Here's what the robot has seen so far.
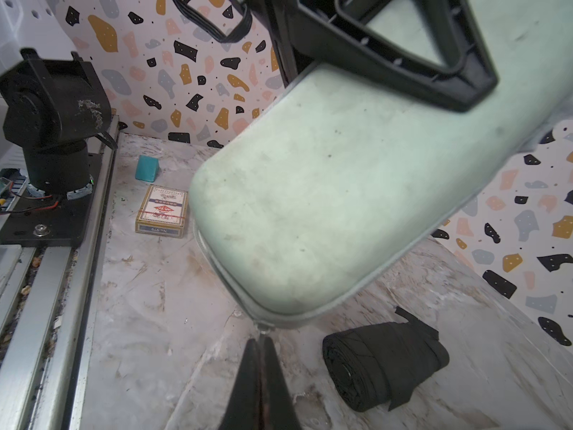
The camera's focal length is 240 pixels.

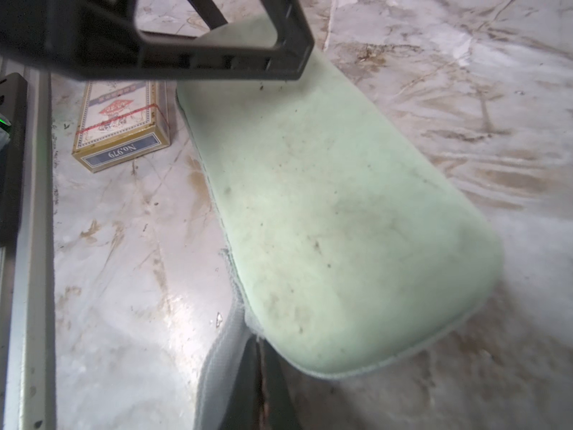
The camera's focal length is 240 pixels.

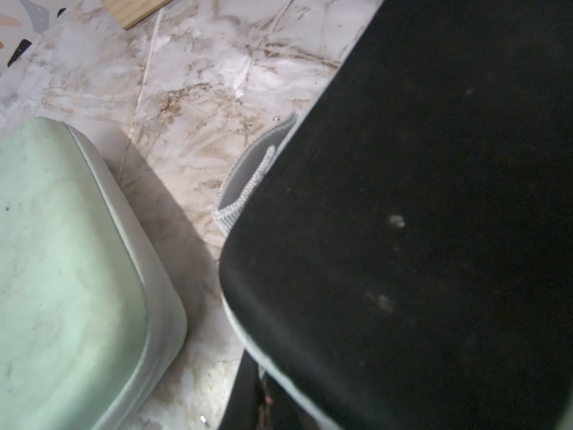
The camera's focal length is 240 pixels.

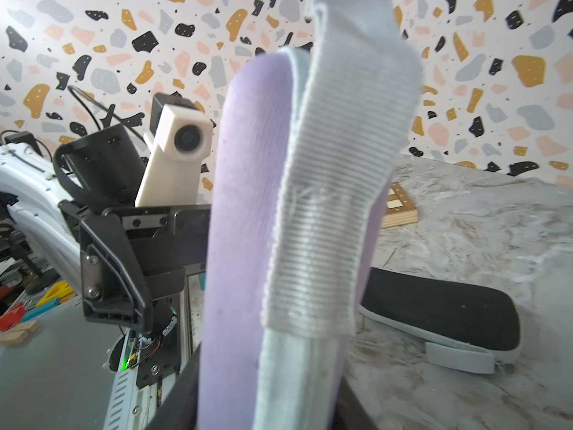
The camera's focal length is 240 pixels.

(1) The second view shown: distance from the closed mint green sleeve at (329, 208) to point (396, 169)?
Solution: 2.9 centimetres.
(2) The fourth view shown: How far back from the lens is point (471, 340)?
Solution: 28.0 centimetres.
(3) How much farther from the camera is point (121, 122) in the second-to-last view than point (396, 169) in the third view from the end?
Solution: 8.5 centimetres.
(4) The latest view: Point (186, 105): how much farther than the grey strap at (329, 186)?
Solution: 10.4 centimetres.
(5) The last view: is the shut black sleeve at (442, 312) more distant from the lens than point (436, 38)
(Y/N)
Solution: N.
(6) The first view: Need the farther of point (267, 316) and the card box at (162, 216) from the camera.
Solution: The card box at (162, 216).
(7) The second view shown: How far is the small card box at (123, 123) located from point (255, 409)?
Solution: 16.9 centimetres.
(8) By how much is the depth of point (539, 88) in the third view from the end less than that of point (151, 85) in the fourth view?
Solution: 41.1 centimetres.
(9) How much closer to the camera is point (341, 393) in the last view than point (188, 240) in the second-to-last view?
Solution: 6.0 centimetres.
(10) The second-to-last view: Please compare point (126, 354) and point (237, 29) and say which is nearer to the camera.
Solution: Point (126, 354).
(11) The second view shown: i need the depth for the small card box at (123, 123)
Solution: 14.9 centimetres.
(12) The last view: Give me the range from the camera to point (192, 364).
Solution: 7.5 centimetres.
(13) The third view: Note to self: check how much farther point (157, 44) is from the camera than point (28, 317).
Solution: 11.9 centimetres.
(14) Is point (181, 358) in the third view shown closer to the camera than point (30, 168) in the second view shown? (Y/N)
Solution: Y.
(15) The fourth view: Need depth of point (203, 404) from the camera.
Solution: 5.9 centimetres.
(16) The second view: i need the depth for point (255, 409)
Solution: 6.3 centimetres.
